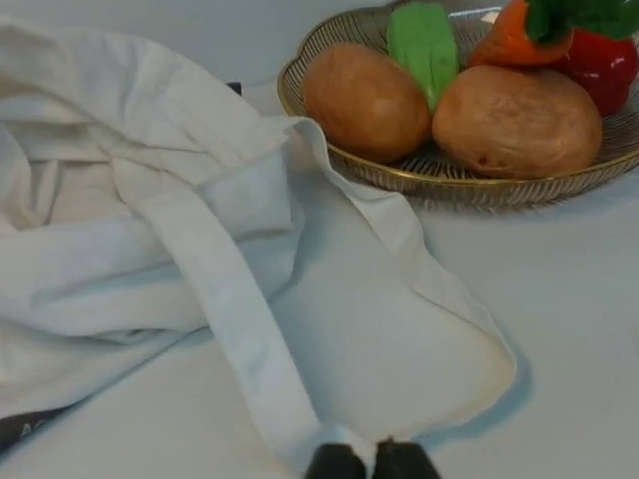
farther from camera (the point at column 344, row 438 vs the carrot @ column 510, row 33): The carrot @ column 510, row 33
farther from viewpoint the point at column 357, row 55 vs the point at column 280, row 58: The point at column 280, row 58
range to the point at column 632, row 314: 42.9 cm
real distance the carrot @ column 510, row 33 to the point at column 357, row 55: 8.8 cm
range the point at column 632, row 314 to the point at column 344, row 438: 16.3 cm
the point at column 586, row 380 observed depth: 39.6 cm
